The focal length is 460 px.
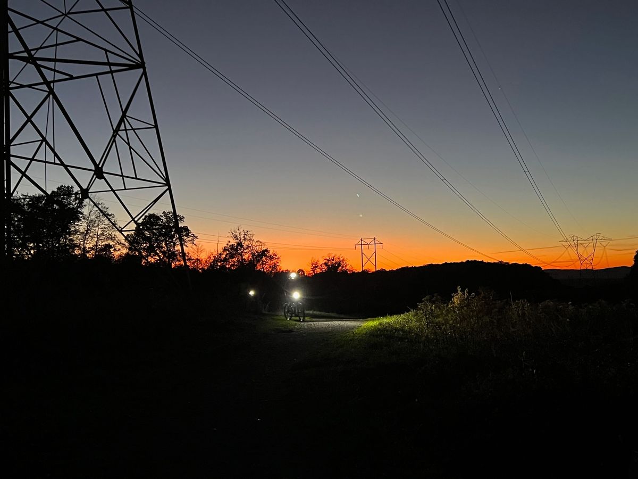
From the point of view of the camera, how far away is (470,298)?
1759 centimetres

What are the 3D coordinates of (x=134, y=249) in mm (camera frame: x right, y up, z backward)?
(-8136, -434, -20328)

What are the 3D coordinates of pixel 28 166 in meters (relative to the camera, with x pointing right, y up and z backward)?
(-9.72, 2.43, -15.39)

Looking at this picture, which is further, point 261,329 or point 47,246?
point 261,329

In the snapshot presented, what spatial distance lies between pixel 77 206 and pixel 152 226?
6.02 m

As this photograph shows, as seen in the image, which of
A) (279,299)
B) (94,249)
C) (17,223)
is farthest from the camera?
(279,299)

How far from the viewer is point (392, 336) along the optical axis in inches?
642

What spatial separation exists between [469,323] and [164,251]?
48.6 ft

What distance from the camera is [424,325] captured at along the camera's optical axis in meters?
17.2

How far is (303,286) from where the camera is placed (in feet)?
236

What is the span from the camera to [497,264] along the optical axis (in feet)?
214

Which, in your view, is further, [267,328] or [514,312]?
[267,328]

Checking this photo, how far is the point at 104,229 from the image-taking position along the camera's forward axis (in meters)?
24.2

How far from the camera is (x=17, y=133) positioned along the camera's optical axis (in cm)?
1475

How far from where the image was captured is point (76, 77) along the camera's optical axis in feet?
54.8

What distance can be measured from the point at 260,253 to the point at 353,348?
4038 centimetres

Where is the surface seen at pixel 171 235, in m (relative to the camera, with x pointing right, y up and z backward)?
(-7.53, 0.20, -23.56)

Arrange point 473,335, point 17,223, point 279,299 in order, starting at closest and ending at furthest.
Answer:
point 473,335 → point 17,223 → point 279,299

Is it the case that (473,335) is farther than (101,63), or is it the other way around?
(101,63)

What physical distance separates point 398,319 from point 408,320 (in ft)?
6.07

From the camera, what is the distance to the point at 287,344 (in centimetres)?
1783

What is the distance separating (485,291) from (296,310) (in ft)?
50.0

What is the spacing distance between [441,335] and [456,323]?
6.08 feet
